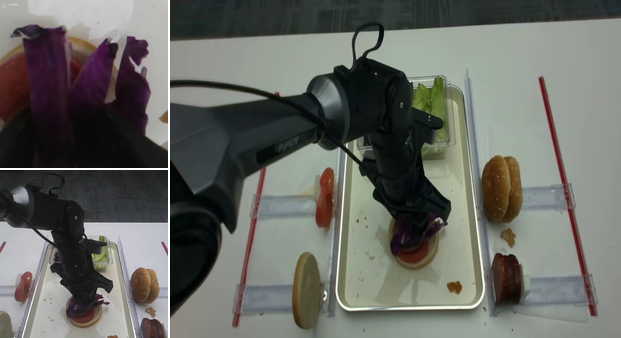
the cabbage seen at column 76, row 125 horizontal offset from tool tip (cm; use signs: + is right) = 0.4
